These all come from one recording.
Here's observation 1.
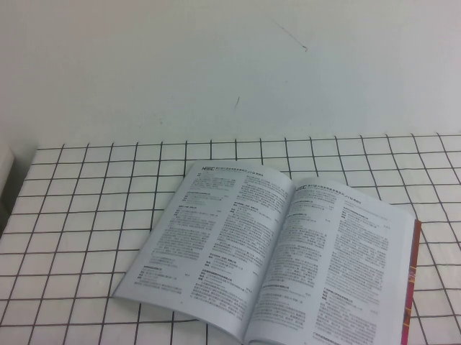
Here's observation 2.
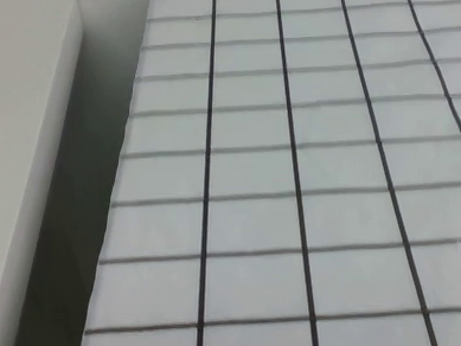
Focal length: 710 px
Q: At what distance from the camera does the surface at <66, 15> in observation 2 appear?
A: The camera is 561 millimetres from the surface at <66, 15> in observation 2.
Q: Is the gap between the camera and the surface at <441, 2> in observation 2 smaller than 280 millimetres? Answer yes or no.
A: no
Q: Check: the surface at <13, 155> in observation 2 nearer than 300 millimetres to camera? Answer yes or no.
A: no
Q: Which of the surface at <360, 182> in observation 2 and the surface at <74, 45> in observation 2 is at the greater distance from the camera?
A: The farther one is the surface at <74, 45> in observation 2.
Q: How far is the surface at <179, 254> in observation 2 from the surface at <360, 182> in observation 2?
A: About 108 millimetres.
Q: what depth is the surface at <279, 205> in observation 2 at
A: That's 384 millimetres.
